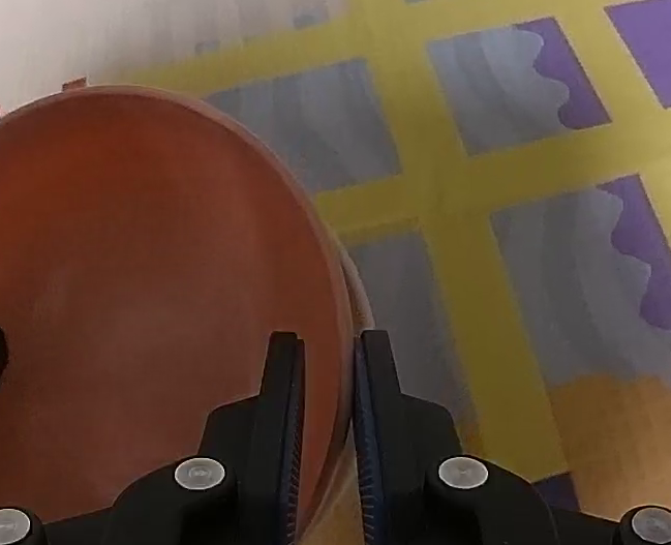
Prompt: Could you estimate how far the spot at pixel (x=331, y=85) is from the camera?
Response: The depth of the spot at pixel (x=331, y=85) is 0.251 metres.

Prompt: Please identify which of the spot at pixel (x=349, y=64) and the spot at pixel (x=30, y=528) is nearest the camera.
Response: Of the spot at pixel (x=349, y=64) and the spot at pixel (x=30, y=528), the camera is closer to the spot at pixel (x=30, y=528).

Prompt: Measure the spot at pixel (x=292, y=112) to the spot at pixel (x=513, y=285), straight line.
Response: The spot at pixel (x=292, y=112) and the spot at pixel (x=513, y=285) sit about 0.110 metres from each other.

Prompt: What's the front-to-back distance from the spot at pixel (x=99, y=343) to the spot at pixel (x=513, y=285), relative to the camera?
Response: From the camera, the spot at pixel (x=513, y=285) is more distant than the spot at pixel (x=99, y=343) by 0.042 metres.

Prompt: Estimate depth: the spot at pixel (x=292, y=112).
Response: Seen from the camera, the spot at pixel (x=292, y=112) lies at a depth of 0.248 metres.

